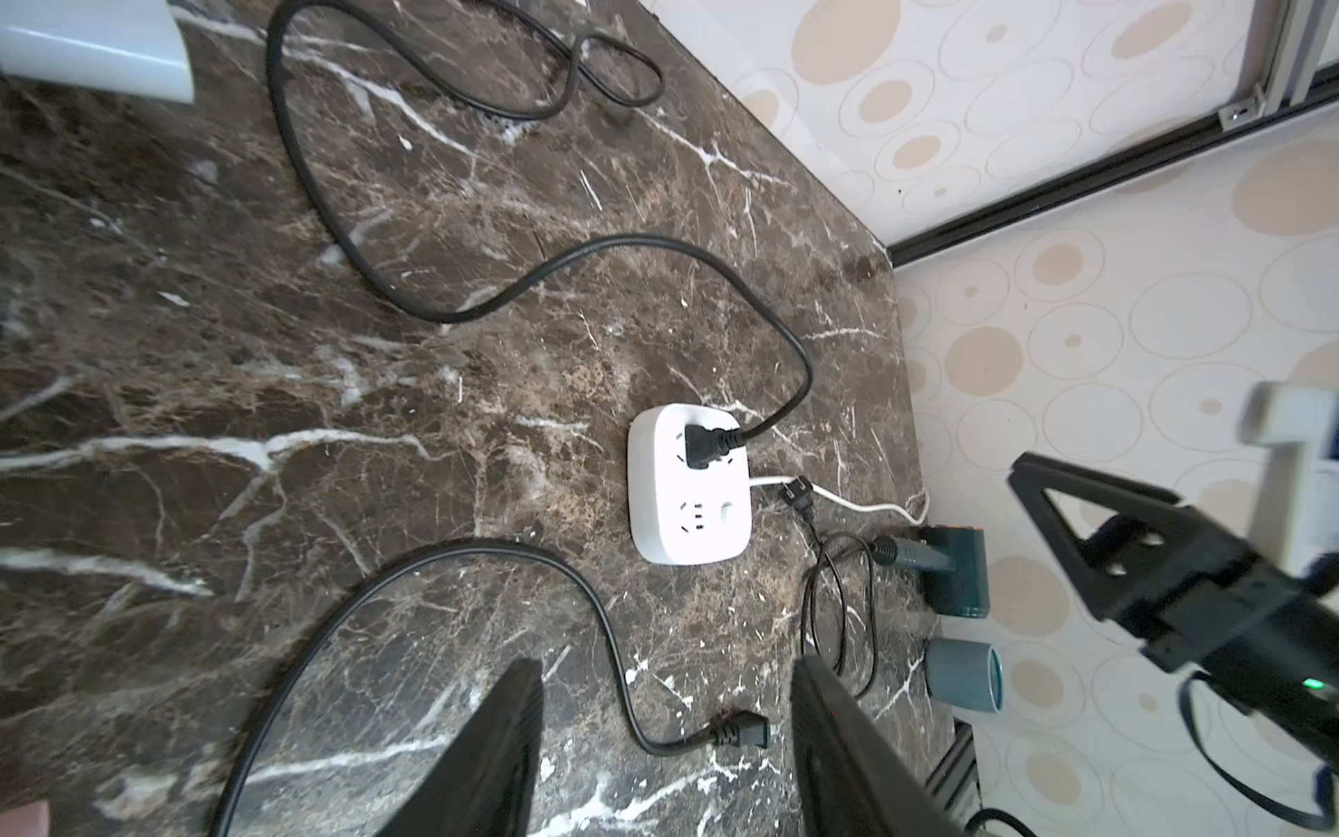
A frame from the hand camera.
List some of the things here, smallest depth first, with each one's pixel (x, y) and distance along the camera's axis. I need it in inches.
- white power strip: [680, 514]; 11.5 in
- black power cable: [738, 728]; 12.7 in
- black power cable: [825, 560]; 18.6 in
- teal cup: [964, 674]; 23.0 in

